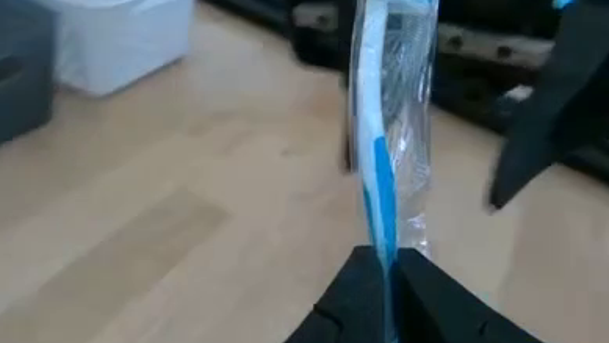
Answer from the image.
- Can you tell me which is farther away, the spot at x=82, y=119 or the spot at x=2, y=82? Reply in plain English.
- That would be the spot at x=82, y=119.
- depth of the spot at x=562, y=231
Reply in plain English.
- It's roughly 42 cm from the lens.
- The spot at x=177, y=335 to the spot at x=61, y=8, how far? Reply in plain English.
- Best guess: 26 cm.
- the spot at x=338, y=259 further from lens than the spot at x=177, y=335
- Yes
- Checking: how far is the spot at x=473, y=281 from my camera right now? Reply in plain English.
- I'd say 36 cm.
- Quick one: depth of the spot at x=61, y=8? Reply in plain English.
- 39 cm or so.
